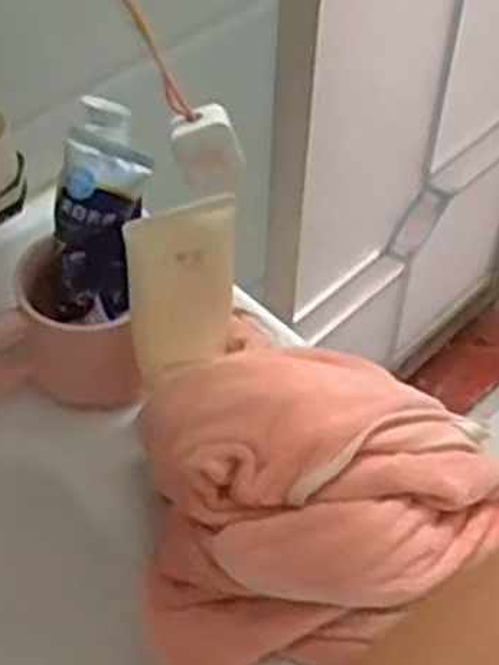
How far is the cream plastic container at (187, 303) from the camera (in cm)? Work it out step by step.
Edge pixels: (229, 194), (147, 388)
True size ≈ 11.2 cm
Size in the image = √((229 − 147)² + (388 − 194)²) = 211 px
Focal length ≈ 1030 px
Distance from the camera = focal length × true size / size in the image = 1030 × 11.2 / 211 = 54.7 cm
